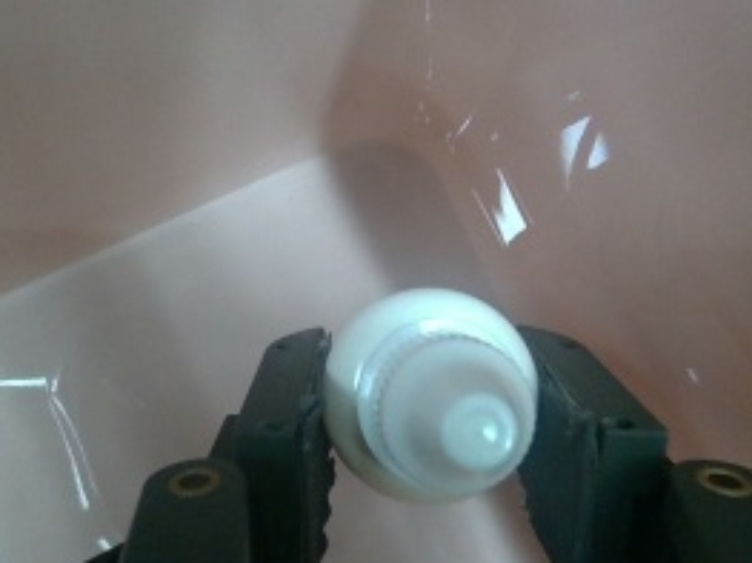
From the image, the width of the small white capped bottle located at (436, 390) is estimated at 28 millimetres.
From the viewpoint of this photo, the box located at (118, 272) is 146 millimetres away.
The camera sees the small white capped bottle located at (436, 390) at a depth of 78 millimetres.
